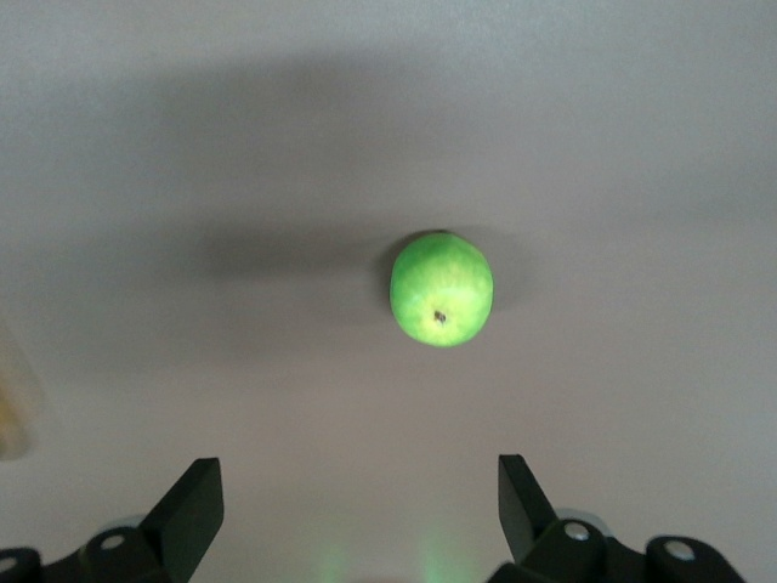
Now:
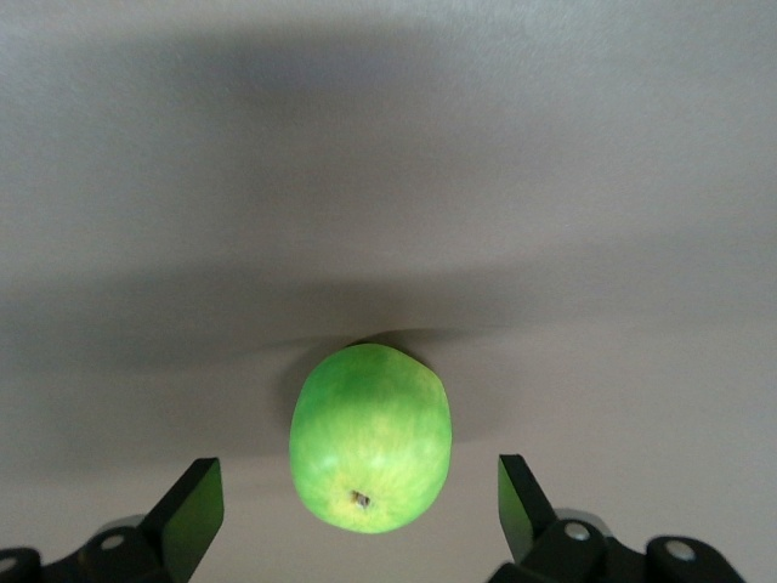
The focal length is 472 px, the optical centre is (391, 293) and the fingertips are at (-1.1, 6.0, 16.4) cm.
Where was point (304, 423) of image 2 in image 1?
[404, 272]
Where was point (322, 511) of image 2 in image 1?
[415, 327]
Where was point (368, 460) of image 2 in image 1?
[447, 287]
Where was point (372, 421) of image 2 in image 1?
[448, 266]
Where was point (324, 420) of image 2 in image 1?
[420, 267]
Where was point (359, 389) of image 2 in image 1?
[438, 250]
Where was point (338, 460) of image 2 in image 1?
[429, 288]
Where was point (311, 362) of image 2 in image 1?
[398, 248]
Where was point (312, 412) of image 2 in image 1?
[410, 264]
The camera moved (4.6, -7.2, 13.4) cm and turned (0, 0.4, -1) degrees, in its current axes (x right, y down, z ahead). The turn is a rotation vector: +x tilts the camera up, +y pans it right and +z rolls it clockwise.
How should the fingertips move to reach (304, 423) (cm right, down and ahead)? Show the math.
In image 1: (404, 272)
Lens distortion: small
With the camera's turn undone = (404, 272) rotated by (0, -0.4, 1) degrees = (401, 272)
Shift in y = 272 - 423 = -151 px
Pixels from centre = 272 - 293 = -21 px
Depth = (focal length * move down - pixels from centre * move ahead) / shift = (472 * (-7.2) - (-21) * 13.4) / (-151) = (-3398.4 - (-281.4)) / (-151) = -3117 / (-151) = 20.6 cm
Right of the camera = (x - centre x) * depth / focal length = (304 - 391) * 20.6 / 472 = -3.8 cm
Down from the camera = (y - centre y) * depth / focal length = (423 - 293) * 20.6 / 472 = 5.7 cm
Offset = (right, down, depth) - fingertips = (-3.8, 5.7, 20.6) - (-1.1, 6.0, 16.4) = (-2.7, -0.3, 4.2) cm
Is that point where the fingertips would close? no
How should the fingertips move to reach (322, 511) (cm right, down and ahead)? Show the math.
In image 1: (415, 327)
Lens distortion: small
With the camera's turn undone = (415, 327) rotated by (0, -0.4, 1) degrees = (411, 327)
Shift in y = 327 - 511 = -184 px
Pixels from centre = 327 - 293 = 34 px
Depth = (focal length * move down - pixels from centre * move ahead) / shift = (472 * (-7.2) - 34 * 13.4) / (-184) = (-3398.4 - 455.6) / (-184) = -3854 / (-184) = 20.9 cm
Right of the camera = (x - centre x) * depth / focal length = (322 - 391) * 20.9 / 472 = -3.1 cm
Down from the camera = (y - centre y) * depth / focal length = (511 - 293) * 20.9 / 472 = 9.7 cm
Offset = (right, down, depth) - fingertips = (-3.1, 9.7, 20.9) - (-1.1, 6.0, 16.4) = (-2.0, 3.7, 4.5) cm
Is that point where the fingertips would close? no
